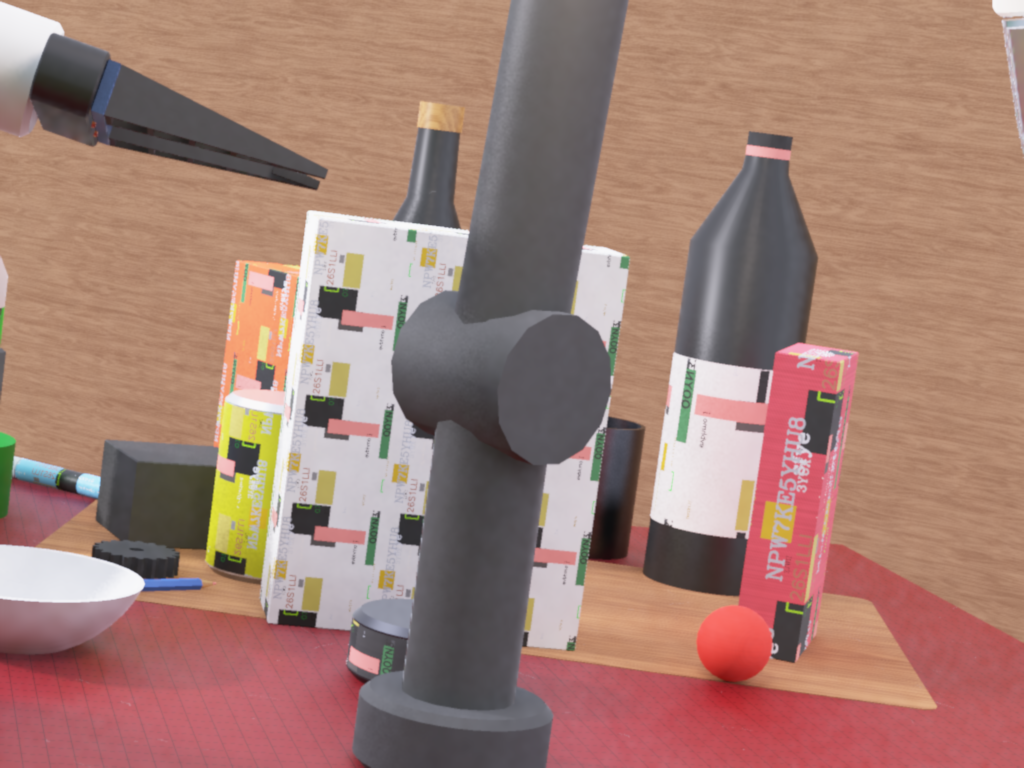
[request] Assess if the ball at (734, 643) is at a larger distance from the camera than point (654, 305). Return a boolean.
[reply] false
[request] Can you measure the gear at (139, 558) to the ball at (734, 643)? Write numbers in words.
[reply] thirty-five centimetres
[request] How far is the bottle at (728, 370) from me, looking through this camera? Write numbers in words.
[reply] one hundred fifty-five centimetres
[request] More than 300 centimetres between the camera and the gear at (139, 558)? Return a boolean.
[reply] false
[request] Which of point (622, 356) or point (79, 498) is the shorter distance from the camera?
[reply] point (79, 498)
